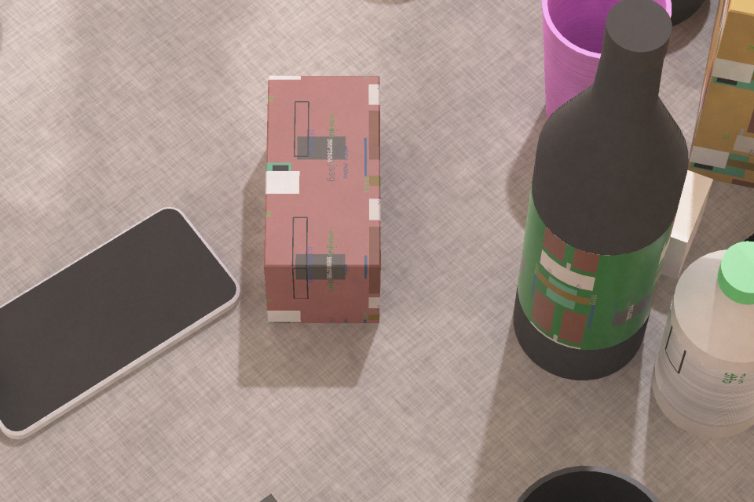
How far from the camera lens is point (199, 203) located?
130.3 cm

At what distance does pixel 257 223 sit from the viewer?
129.7 cm

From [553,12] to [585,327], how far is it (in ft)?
0.637

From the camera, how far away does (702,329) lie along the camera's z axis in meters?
1.148

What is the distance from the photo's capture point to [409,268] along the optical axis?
1.284 meters

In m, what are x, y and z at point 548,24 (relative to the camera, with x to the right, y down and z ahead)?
(0.096, -0.126, 1.230)

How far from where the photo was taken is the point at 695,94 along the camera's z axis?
1.342 meters

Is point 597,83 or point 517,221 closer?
point 597,83

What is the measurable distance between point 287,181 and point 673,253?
22.4cm

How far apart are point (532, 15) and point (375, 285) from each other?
24.0cm

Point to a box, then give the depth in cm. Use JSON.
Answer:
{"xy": [323, 200], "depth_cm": 122.3}

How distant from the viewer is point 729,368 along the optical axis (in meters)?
1.156

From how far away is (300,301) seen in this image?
4.073ft

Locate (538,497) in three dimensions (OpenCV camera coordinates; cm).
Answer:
(8.4, 12.8, 114.5)

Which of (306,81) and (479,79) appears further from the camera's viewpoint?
(479,79)

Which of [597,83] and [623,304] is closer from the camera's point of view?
[597,83]

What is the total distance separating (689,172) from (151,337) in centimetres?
32.1

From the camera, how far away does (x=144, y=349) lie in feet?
4.094
